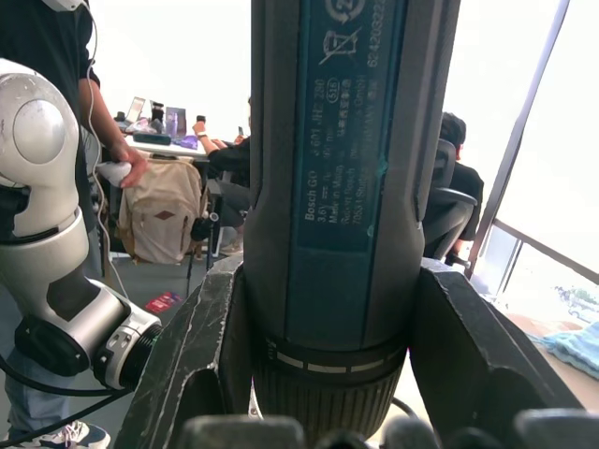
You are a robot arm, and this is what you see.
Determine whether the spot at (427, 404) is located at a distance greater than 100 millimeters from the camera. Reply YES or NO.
NO.

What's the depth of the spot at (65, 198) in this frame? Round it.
Its depth is about 27 centimeters.

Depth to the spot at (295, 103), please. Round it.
It's about 6 centimeters away.

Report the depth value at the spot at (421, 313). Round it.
Estimated at 8 centimeters.

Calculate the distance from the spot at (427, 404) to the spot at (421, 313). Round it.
2 centimeters or so.

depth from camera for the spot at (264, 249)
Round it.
It's about 7 centimeters away.

